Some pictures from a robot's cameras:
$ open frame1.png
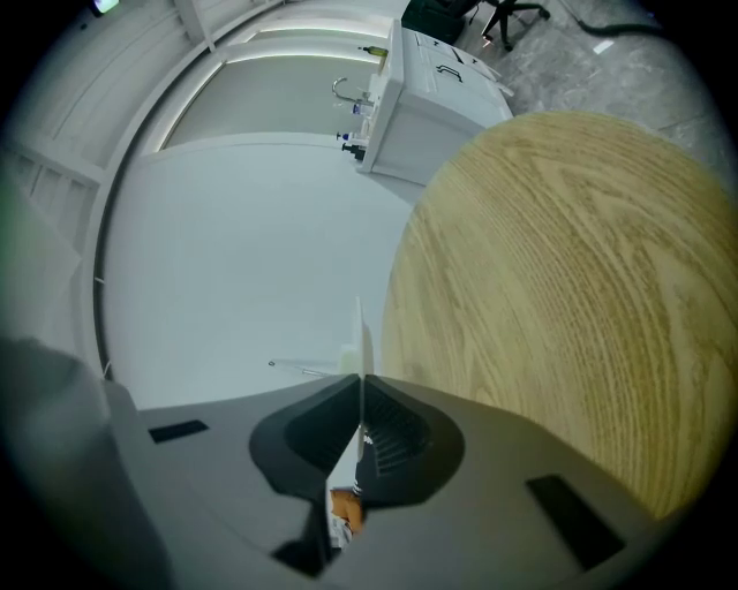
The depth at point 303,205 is 0.758 m.
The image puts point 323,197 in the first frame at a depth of 0.773 m.
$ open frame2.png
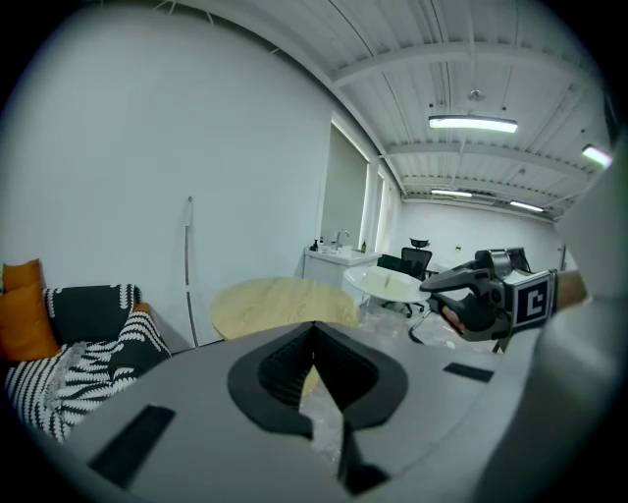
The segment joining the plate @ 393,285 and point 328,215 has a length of 1.714 m.
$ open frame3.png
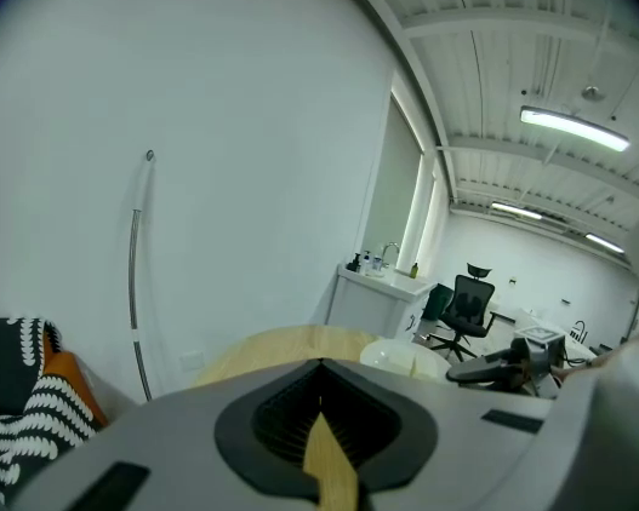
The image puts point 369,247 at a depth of 1.631 m.
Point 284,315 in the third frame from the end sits 0.761 m from the camera.
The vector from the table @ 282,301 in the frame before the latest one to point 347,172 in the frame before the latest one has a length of 2.160 m.
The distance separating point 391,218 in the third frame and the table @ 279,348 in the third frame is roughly 1.843 m.
